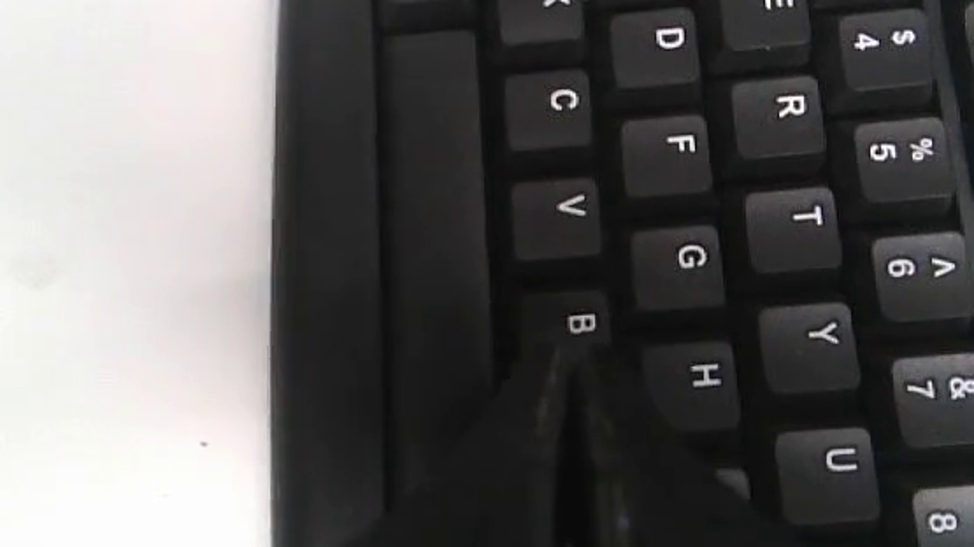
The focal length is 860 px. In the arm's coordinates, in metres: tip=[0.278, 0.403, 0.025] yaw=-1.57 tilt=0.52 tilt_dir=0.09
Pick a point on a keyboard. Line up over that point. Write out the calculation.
Keyboard: at (746, 107)
Spot straight below the gripper: (573, 445)
Error right in the image ≈ 0.028 m
Error up in the image ≈ 0.055 m
Image right, in the arm's axes = (cos(yaw), sin(yaw)) = (cos(-1.57), sin(-1.57)) = (0.001, -1.000)
Image up, in the arm's axes = (-sin(yaw), cos(yaw)) = (1.000, 0.001)
Move = error right × image right + error up × image up = 0.028 × (0.001, -1.000) + 0.055 × (1.000, 0.001) = (0.055, -0.028) m
Goal = tip + move = (0.278, 0.403) + (0.055, -0.028) = (0.333, 0.375) m
Length of the move = √(0.055² + (-0.028)²) = 0.062 m
Lined up before the move (within 0.02 m)? 0.062 ≥ 0.02, so no
